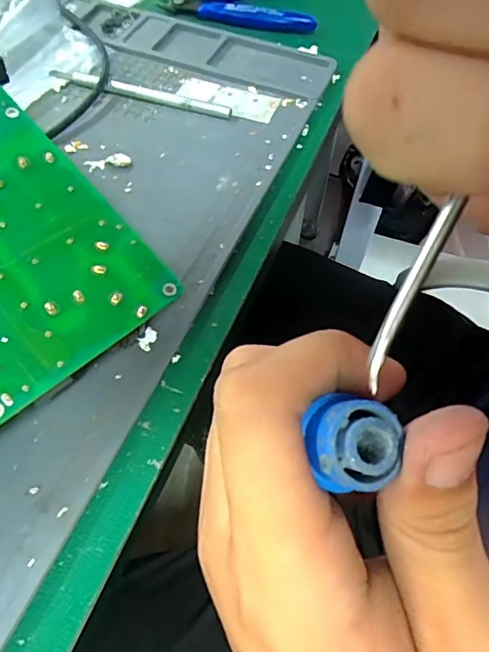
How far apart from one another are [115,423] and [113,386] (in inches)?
0.69

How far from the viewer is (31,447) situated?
200 millimetres

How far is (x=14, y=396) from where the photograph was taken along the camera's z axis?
0.181 m

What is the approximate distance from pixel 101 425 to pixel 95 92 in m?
0.233

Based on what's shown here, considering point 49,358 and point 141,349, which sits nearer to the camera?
point 49,358

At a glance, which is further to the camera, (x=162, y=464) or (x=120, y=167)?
(x=120, y=167)

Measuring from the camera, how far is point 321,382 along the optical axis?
0.099 meters

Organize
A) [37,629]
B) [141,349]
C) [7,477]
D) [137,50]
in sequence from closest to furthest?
[37,629] < [7,477] < [141,349] < [137,50]

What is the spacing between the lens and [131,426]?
0.683 feet

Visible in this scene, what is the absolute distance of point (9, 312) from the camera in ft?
0.630

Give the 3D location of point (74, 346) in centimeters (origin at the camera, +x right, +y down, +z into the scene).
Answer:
(-6.8, 0.8, 19.2)

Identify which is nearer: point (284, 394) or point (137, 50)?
point (284, 394)

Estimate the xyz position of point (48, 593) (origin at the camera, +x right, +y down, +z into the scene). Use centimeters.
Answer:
(-7.2, 9.8, 17.5)

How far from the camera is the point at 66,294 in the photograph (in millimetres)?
200

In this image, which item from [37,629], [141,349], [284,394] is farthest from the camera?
[141,349]

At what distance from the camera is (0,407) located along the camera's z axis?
0.178m

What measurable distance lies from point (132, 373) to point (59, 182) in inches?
3.69

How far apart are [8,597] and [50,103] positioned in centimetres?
29.2

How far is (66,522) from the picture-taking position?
18.5 cm

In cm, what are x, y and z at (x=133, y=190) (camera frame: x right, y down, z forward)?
(-6.5, -7.9, 28.0)

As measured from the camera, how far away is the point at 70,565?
18.1cm

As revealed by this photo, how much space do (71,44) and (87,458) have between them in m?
0.311
